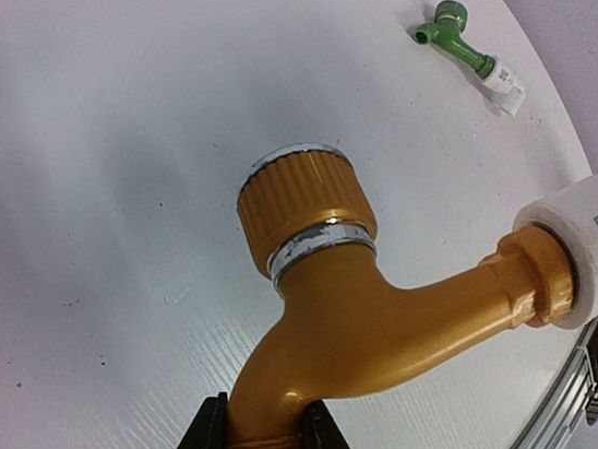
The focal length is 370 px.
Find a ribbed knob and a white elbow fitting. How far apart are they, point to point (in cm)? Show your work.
Ribbed knob: pixel (303, 187), depth ≈ 9.5 cm
White elbow fitting: pixel (583, 214), depth ≈ 7.7 cm
Offset in the image plane ≈ 7.9 cm
Depth offset = 9.5 − 7.7 = 1.8 cm
Total distance = √(offset in the image plane² + depth offset²) = √(7.9² + 1.8²) = 8.1 cm
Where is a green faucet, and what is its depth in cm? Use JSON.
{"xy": [442, 32], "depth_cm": 32.9}
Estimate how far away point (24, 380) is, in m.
0.177
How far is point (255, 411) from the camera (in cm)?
7.6
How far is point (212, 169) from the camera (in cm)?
24.2
